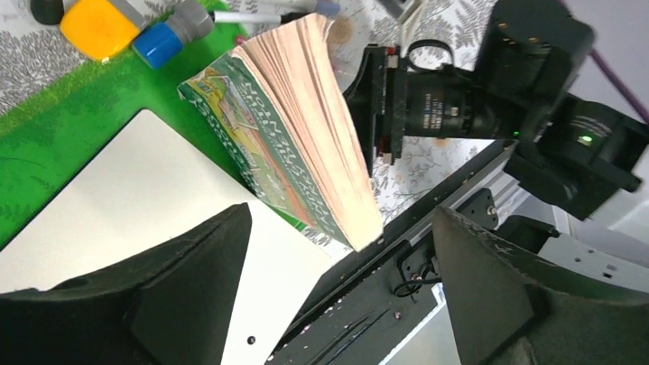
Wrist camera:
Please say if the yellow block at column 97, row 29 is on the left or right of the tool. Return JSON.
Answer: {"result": "left"}
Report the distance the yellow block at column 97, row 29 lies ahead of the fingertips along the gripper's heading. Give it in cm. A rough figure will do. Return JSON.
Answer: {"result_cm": 19}
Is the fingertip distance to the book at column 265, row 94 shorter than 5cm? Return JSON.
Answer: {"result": false}
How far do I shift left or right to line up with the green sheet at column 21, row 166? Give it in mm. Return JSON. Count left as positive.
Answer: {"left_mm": 247}
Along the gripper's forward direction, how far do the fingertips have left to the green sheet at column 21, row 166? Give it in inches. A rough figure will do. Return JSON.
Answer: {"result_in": 4}
